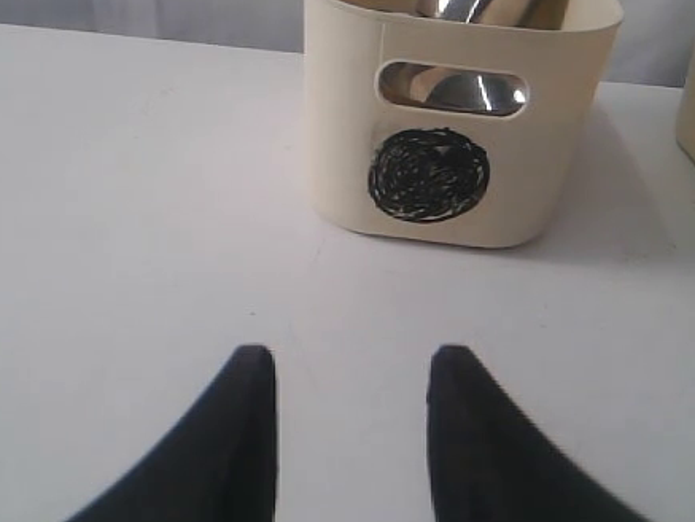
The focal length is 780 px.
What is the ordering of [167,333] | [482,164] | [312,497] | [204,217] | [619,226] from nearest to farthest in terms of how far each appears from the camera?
[312,497] → [167,333] → [482,164] → [204,217] → [619,226]

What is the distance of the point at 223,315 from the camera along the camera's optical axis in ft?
1.330

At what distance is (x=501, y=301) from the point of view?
43.8cm

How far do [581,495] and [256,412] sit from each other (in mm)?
38

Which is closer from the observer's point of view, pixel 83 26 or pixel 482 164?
pixel 482 164

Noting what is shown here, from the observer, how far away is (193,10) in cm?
73.9

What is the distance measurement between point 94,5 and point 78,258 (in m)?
0.407

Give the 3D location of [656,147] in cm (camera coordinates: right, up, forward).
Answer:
(24.6, 9.1, 62.3)

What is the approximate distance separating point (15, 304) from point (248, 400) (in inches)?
13.27

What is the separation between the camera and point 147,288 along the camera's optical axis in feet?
1.369

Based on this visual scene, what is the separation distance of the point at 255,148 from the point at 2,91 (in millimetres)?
210

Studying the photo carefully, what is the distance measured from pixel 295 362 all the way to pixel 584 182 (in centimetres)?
28.7

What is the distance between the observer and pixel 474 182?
43.7 cm

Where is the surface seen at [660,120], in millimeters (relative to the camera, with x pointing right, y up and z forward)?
(269, 121, 670)

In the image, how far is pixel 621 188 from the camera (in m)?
0.559

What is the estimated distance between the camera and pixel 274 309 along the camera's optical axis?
0.413 meters

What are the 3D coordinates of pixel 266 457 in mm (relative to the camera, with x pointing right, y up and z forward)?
(-11, -26, 107)

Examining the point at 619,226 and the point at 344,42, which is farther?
the point at 619,226

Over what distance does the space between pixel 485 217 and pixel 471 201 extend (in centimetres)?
1.5

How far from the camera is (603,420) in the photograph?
14.62 inches

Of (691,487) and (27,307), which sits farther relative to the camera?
(27,307)

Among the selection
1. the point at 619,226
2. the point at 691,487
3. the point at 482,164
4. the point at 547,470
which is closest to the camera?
the point at 547,470

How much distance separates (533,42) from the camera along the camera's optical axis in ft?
1.242
